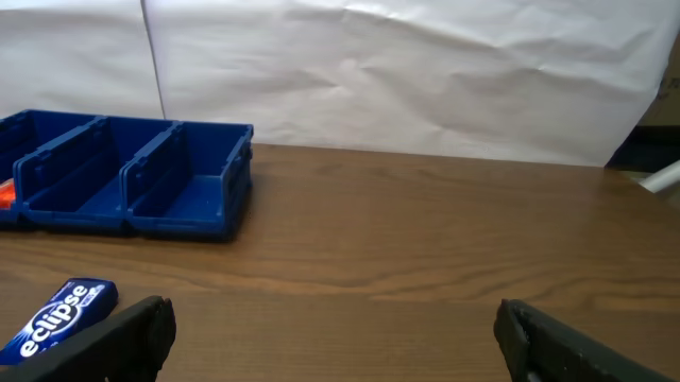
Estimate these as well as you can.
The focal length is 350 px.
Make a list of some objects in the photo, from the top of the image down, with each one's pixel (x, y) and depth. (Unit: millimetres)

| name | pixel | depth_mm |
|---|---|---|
| blue plastic bin | [21, 133] | 434 |
| white tube | [669, 175] | 747 |
| blue plastic bin | [193, 179] | 482 |
| blue plastic bin | [72, 179] | 394 |
| blue eclipse gum pack | [80, 304] | 266 |

